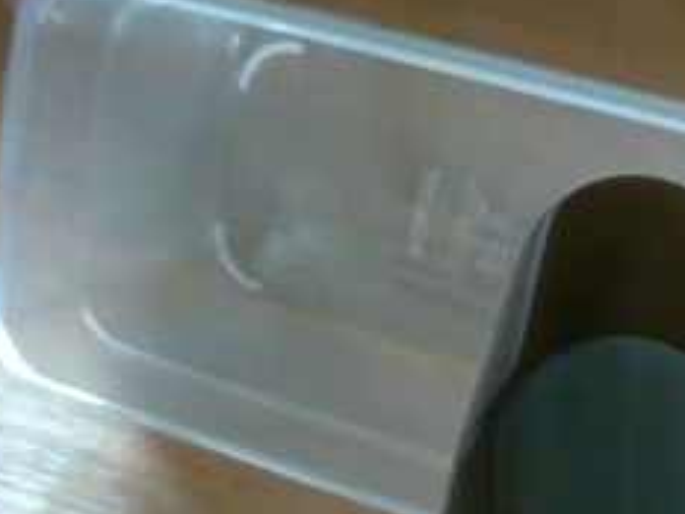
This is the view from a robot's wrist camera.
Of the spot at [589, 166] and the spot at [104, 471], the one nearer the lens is the spot at [589, 166].
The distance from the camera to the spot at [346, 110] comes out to 37.7 centimeters.
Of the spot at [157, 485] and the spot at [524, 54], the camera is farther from the spot at [157, 485].
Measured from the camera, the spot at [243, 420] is 33.5 centimeters away.
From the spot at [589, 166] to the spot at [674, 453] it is 26.9 centimeters.
